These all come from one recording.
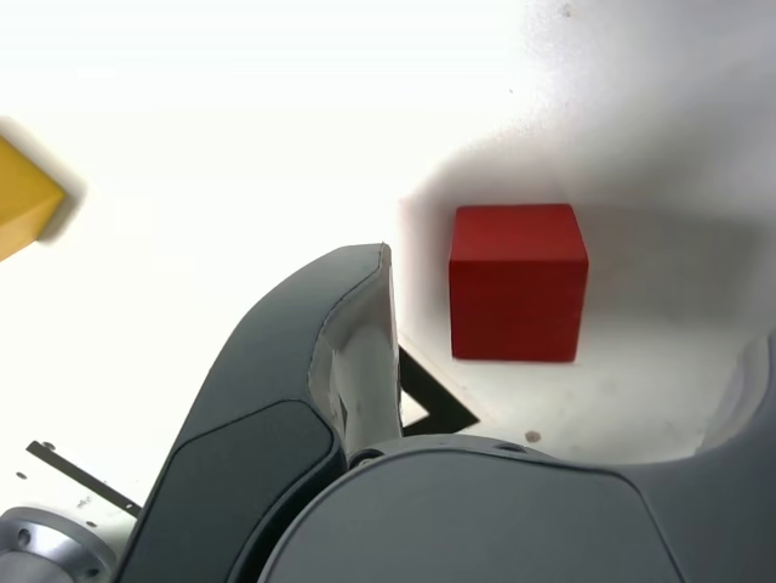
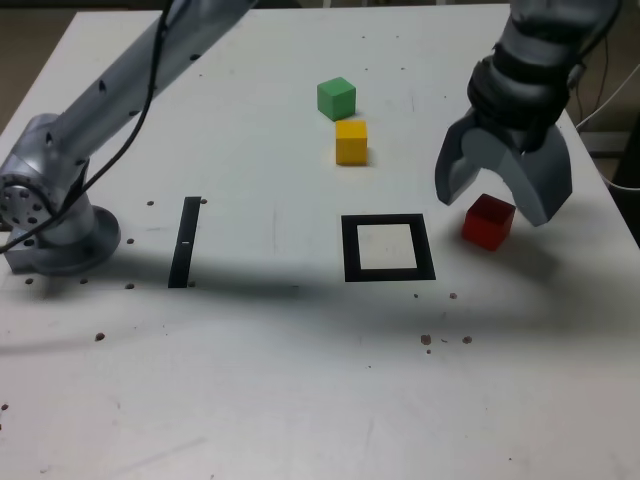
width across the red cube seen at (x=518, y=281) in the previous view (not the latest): 4.0 centimeters
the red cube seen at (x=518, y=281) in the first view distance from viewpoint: 14.2 centimeters
